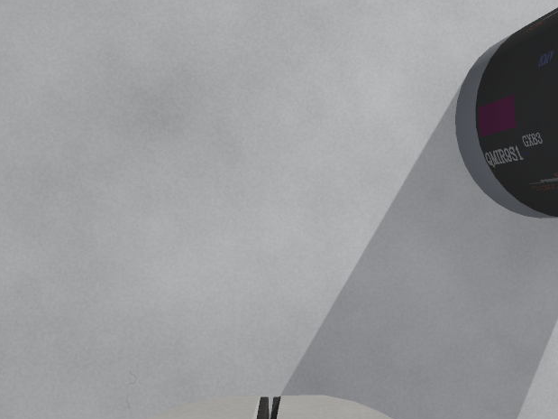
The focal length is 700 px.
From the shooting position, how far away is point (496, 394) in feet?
0.69

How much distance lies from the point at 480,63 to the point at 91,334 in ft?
0.44

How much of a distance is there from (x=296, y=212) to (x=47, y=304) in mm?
72

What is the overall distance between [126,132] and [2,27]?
0.139 ft

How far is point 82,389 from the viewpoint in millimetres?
193

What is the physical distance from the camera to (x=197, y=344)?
0.20 m

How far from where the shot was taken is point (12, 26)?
0.19m

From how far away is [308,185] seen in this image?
20.3 centimetres

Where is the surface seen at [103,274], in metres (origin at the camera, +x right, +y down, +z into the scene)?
(-0.048, 0.018, 0.195)

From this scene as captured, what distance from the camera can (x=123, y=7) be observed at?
7.75 inches

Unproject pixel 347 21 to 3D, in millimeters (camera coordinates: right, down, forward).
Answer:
(20, -55, 206)

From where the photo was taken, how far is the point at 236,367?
19.9cm

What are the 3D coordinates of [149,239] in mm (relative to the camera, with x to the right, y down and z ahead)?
(-36, 8, 197)

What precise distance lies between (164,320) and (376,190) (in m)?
0.07

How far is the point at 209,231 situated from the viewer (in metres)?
0.20

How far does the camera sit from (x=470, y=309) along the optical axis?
0.21 metres

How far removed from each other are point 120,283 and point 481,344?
0.11 metres
